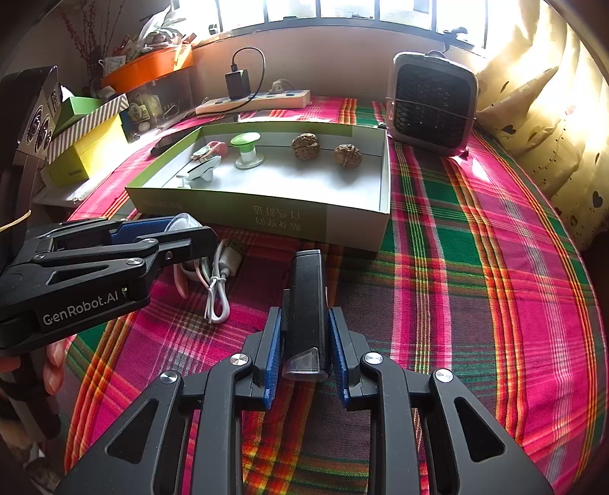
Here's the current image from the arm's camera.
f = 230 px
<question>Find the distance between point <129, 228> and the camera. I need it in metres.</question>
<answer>0.122 m.</answer>
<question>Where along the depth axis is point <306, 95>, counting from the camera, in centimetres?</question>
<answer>39.6 cm.</answer>
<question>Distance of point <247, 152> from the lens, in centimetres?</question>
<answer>22.9 cm.</answer>
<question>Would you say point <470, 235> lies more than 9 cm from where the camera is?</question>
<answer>Yes.</answer>
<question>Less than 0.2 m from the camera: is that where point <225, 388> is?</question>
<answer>Yes.</answer>
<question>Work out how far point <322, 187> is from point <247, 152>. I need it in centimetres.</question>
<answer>9.4 cm.</answer>
